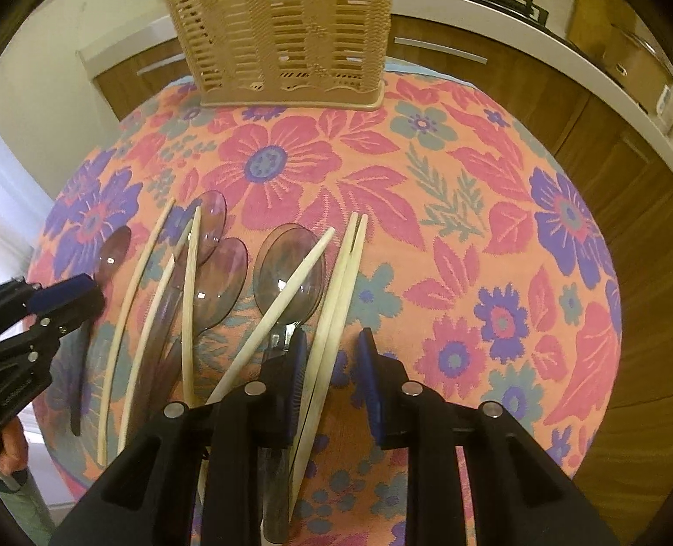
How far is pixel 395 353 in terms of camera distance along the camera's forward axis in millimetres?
127

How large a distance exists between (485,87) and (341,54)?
323mm

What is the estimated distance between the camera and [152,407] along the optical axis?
110 mm

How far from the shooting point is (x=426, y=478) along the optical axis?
0.043 metres

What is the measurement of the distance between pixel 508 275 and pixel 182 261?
7.84 inches

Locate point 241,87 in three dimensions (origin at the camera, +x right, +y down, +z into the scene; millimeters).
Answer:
(-87, -171, 191)

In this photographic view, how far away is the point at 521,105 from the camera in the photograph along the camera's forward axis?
31.8 centimetres

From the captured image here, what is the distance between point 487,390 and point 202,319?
15.7cm

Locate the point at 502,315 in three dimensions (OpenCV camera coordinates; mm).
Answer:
(97, 24, 133)

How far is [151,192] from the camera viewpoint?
171mm

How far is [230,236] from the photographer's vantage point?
15.3cm

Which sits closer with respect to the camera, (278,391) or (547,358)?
(278,391)

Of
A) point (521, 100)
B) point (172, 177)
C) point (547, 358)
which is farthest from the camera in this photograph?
point (521, 100)

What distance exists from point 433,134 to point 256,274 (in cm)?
17.8

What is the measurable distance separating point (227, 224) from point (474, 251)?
0.154 metres

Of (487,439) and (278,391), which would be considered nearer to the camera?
(487,439)

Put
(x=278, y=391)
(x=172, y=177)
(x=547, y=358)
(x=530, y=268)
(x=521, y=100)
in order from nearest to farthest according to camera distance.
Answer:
1. (x=278, y=391)
2. (x=547, y=358)
3. (x=530, y=268)
4. (x=172, y=177)
5. (x=521, y=100)

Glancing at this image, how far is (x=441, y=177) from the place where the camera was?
17.2 cm

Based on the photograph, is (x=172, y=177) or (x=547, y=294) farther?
(x=172, y=177)

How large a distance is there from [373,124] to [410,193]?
0.255 ft

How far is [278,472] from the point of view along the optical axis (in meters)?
0.098

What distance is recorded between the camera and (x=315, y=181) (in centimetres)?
16.8

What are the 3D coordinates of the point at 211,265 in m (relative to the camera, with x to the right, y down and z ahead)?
(-0.070, -0.004, 0.138)
